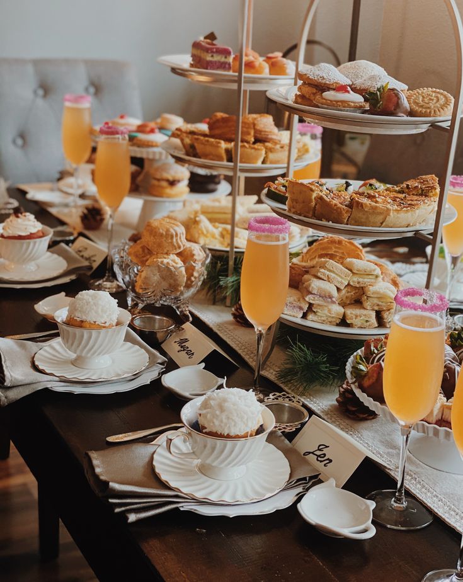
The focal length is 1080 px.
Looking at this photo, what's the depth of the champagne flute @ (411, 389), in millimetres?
1017 mm
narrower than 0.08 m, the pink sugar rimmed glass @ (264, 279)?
Yes
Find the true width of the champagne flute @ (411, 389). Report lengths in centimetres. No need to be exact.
5 cm
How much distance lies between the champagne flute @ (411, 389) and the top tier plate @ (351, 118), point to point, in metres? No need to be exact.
0.36 m
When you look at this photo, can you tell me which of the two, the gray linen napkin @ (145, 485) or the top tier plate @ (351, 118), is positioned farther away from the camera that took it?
The top tier plate
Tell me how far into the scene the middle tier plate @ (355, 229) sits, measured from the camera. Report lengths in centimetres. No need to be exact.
126 cm
